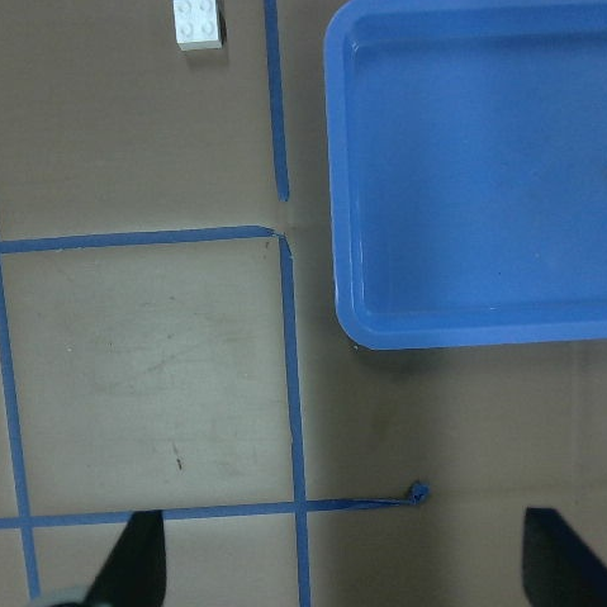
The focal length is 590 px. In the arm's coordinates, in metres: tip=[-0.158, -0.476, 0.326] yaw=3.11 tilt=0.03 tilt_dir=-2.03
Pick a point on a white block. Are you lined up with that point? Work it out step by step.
White block: at (203, 36)
Where the gripper would land: (314, 340)
Gap right in the image ≈ -0.080 m
Gap up in the image ≈ 0.239 m
Image right, in the arm's axes = (cos(yaw), sin(yaw)) = (cos(3.11), sin(3.11)) = (-1.000, 0.032)
Image up, in the arm's axes = (-sin(yaw), cos(yaw)) = (-0.032, -1.000)
Move = gap right · image right + gap up · image up = -0.080 · (-1.000, 0.032) + 0.239 · (-0.032, -1.000) = (0.072, -0.242) m
New position = tip + move = (-0.158, -0.476) + (0.072, -0.242) = (-0.086, -0.718) m
Length of the move = √(0.072² + (-0.242)²) = 0.252 m
Lined up (within 0.02 m)? 0.252 ≥ 0.02, so no
